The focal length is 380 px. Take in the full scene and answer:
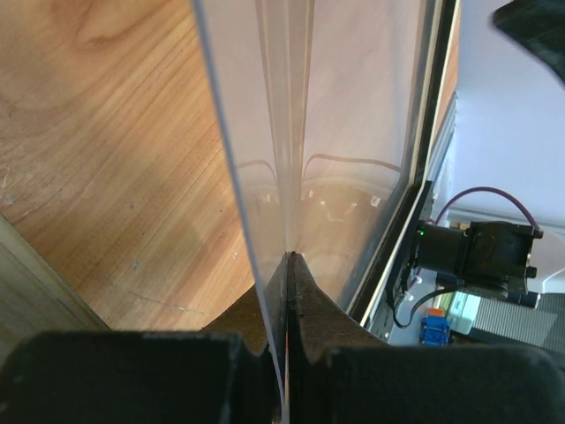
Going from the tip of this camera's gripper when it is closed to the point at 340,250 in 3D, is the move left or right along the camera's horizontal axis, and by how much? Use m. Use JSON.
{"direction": "right", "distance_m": 0.043}

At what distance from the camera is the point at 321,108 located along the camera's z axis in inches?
8.90

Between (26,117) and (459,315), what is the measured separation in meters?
4.516

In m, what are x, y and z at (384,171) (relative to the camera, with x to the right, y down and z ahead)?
(0.098, -0.039, 0.366)

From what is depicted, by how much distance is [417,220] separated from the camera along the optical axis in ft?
1.679

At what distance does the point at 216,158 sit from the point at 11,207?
0.076 meters

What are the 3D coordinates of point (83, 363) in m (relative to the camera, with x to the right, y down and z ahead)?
(-0.017, 0.013, 0.032)

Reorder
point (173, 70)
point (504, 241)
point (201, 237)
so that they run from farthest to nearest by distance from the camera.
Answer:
point (504, 241) > point (201, 237) > point (173, 70)

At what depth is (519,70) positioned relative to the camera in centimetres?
59.1

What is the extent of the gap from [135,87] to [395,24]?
0.263 meters

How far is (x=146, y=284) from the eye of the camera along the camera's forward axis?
0.135 meters

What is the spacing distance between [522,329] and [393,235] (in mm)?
4560

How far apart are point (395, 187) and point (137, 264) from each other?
0.336 m

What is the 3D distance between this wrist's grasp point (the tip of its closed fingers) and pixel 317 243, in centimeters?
10.6

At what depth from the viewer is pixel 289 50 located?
0.184 m

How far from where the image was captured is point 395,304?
484 millimetres

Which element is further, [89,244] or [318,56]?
[318,56]

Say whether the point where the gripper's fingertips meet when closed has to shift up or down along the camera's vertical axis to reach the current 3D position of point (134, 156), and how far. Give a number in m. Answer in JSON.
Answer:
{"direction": "up", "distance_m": 0.036}

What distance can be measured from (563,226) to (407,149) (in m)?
0.562

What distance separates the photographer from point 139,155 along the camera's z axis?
4.80 inches

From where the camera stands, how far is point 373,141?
32.4 cm

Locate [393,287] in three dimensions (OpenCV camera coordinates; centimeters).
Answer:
(13.4, 9.1, 45.8)

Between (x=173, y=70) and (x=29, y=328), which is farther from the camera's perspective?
(x=173, y=70)

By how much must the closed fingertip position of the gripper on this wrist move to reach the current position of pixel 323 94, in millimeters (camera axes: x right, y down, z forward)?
(23, -88, 76)

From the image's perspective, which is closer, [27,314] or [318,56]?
[27,314]

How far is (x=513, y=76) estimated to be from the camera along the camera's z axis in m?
0.603

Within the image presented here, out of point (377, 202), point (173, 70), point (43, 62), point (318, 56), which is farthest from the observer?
point (377, 202)
